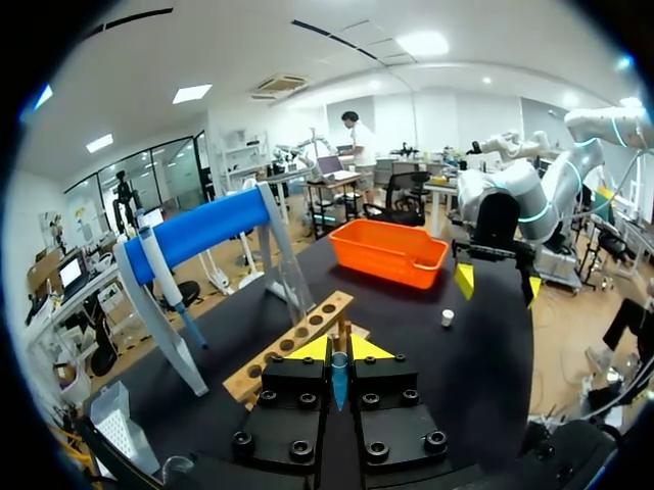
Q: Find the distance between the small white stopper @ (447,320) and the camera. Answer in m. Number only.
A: 0.361
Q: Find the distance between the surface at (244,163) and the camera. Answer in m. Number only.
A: 4.246
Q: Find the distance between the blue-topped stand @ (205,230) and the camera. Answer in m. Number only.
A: 0.298
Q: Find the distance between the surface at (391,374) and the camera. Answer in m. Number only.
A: 0.072
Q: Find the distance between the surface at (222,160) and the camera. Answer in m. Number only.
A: 3.930
